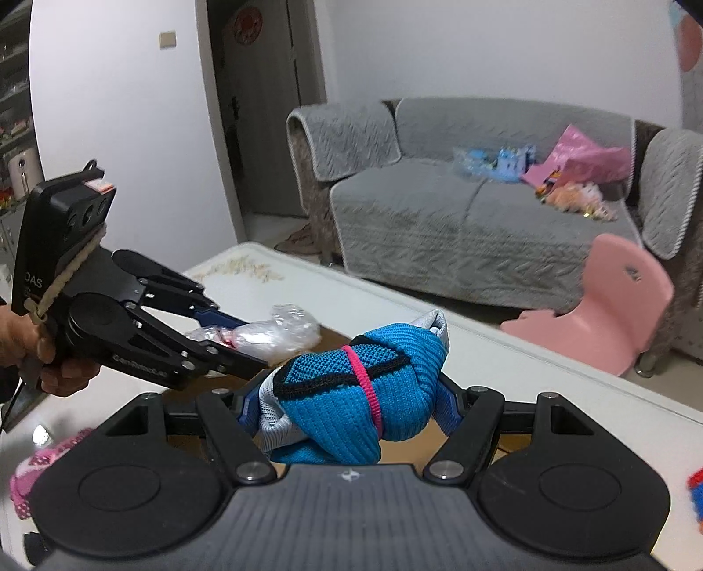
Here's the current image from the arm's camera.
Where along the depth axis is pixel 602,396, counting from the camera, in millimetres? Approx. 243 mm.
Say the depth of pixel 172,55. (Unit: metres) Approx. 1.009 m.
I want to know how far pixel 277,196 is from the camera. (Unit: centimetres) Approx. 236.0 cm.
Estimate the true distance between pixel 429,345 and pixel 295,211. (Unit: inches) Approx. 92.4 in.
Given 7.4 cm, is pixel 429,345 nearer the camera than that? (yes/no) No.
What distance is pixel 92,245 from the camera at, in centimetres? Approx. 17.9 cm.
